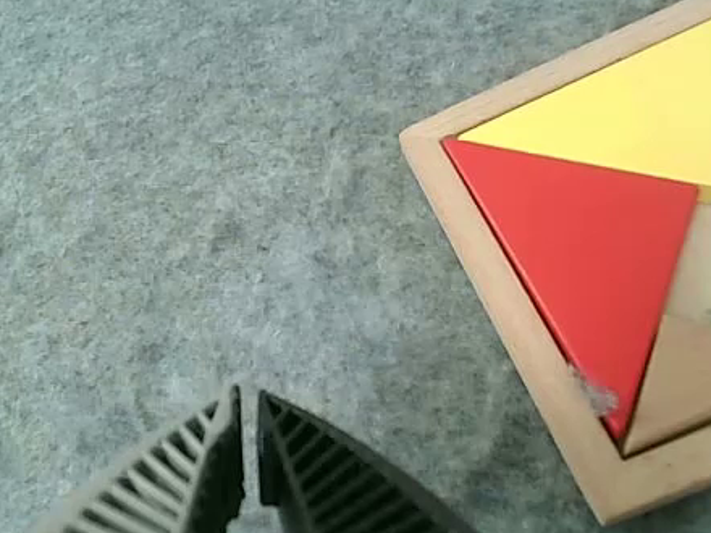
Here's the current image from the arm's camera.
<question>what depth is point (464, 163) at
[mm] Leave out the unit.</question>
<answer>206</answer>
<question>I'd like to know which is nearer the camera: point (18, 495) or point (191, 172).</question>
<answer>point (18, 495)</answer>
<question>Which is closer: point (25, 5), point (370, 491)?</question>
<answer>point (370, 491)</answer>
